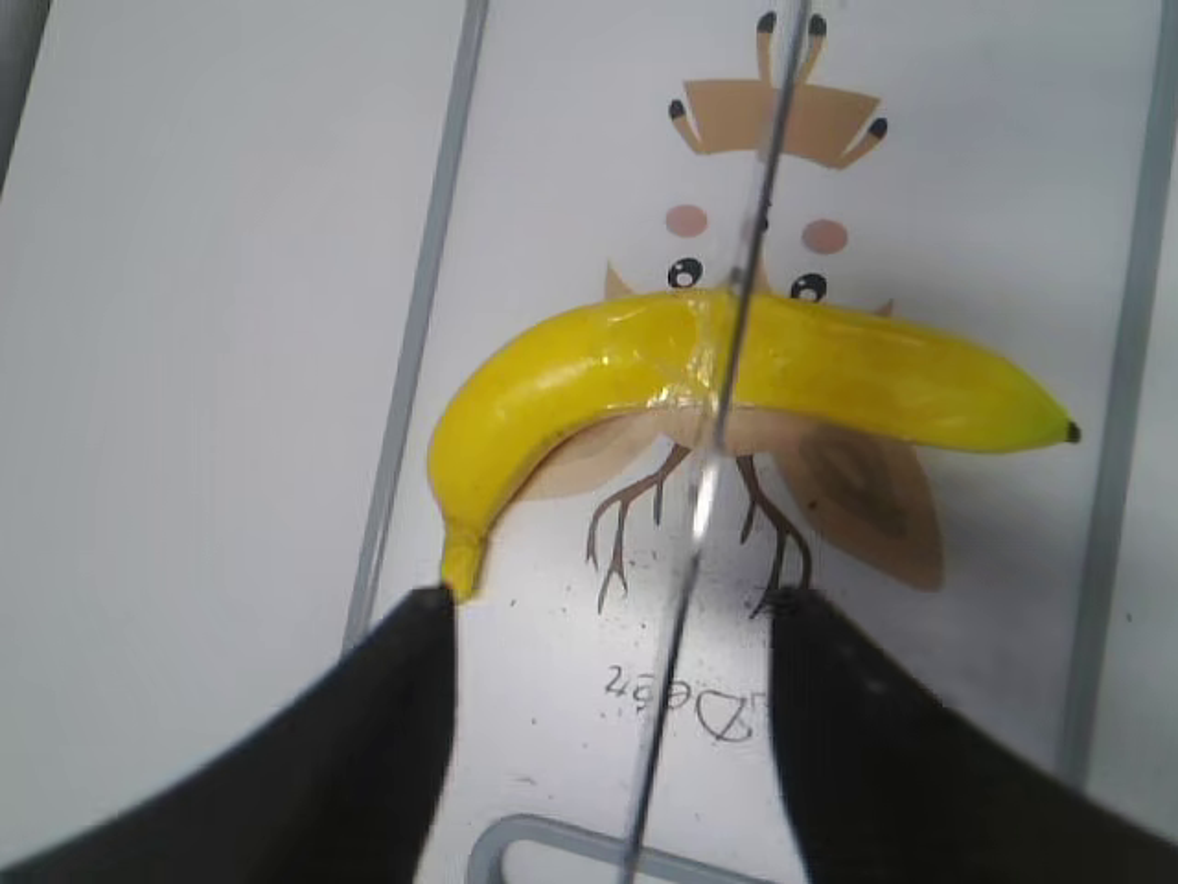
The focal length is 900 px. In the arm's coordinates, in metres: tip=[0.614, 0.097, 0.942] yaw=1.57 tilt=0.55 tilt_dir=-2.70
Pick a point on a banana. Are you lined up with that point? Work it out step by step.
Banana: pixel (897, 378)
Spot straight below the gripper: (736, 593)
Error right in the image: about 0.046 m
Error up in the image: about 0.059 m
Image right, in the arm's axes = (cos(yaw), sin(yaw)) = (cos(1.57), sin(1.57)) = (0.001, 1.000)
Image up, in the arm's axes = (-sin(yaw), cos(yaw)) = (-1.000, 0.001)
Move = error right * image right + error up * image up = 0.046 * (0.001, 1.000) + 0.059 * (-1.000, 0.001) = (-0.059, 0.046) m
Target = tip + move = (0.614, 0.097) + (-0.059, 0.046) = (0.555, 0.143) m
Length of the move = sqrt((-0.059)^2 + 0.046^2) = 0.075 m
Lined up (within 0.02 m)? 0.075 >= 0.02, so no
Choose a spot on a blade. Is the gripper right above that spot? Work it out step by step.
Blade: pixel (718, 404)
Spot straight below the gripper: (736, 593)
Error right in the image: about -0.002 m
Error up in the image: about 0.054 m
Image right, in the arm's axes = (cos(yaw), sin(yaw)) = (cos(1.57), sin(1.57)) = (0.001, 1.000)
Image up, in the arm's axes = (-sin(yaw), cos(yaw)) = (-1.000, 0.001)
Move = error right * image right + error up * image up = -0.002 * (0.001, 1.000) + 0.054 * (-1.000, 0.001) = (-0.054, -0.002) m
Target = tip + move = (0.614, 0.097) + (-0.054, -0.002) = (0.560, 0.095) m
Length of the move = sqrt((-0.054)^2 + (-0.002)^2) = 0.054 m
Lined up (within 0.02 m)? 0.054 >= 0.02, so no
